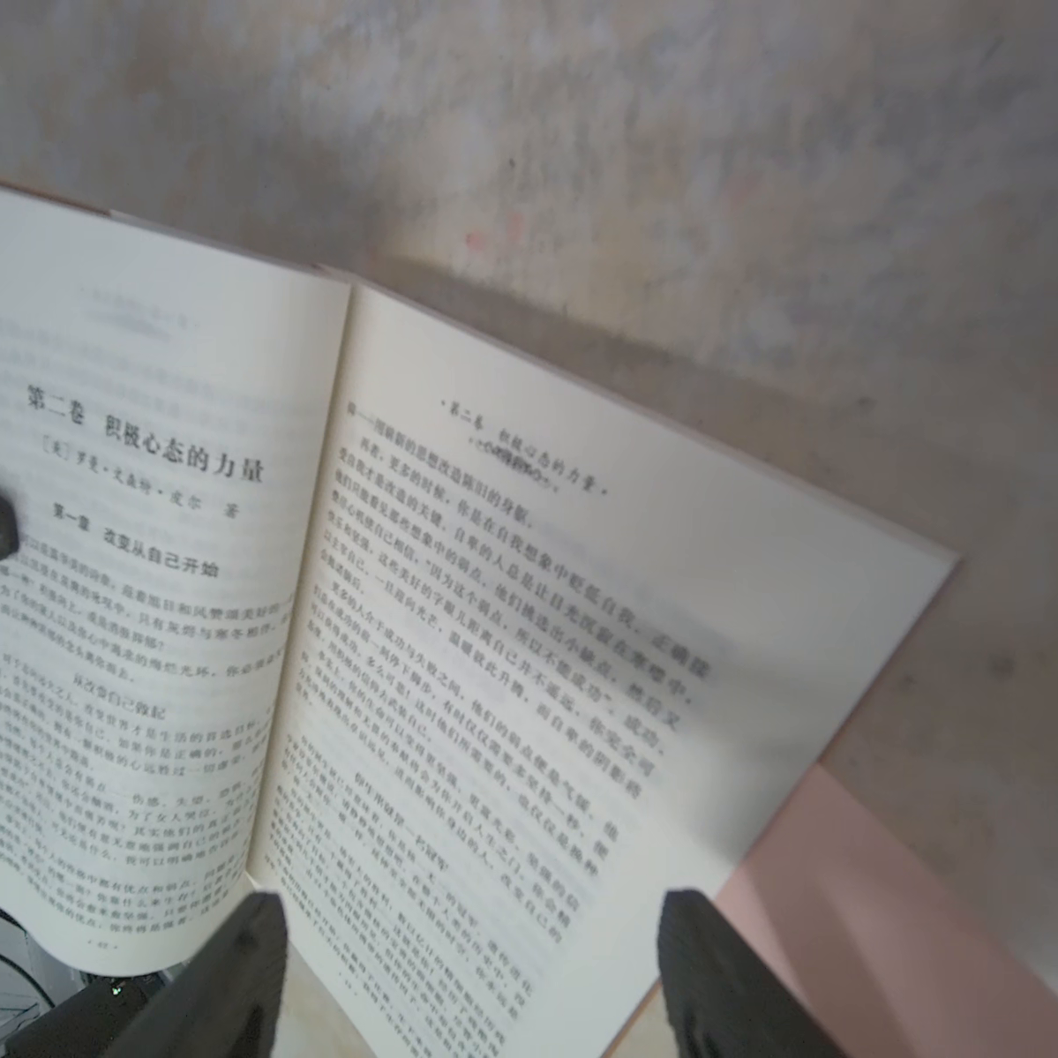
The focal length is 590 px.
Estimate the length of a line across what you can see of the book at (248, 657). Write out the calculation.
Real size: about 21.1 cm
Edges: (160, 967), (357, 278)
Size in pixels = sqrt((357 - 160)^2 + (967 - 278)^2) = 717 px
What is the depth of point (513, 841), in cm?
14.4
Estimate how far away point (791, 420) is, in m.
0.100
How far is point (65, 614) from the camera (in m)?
0.158
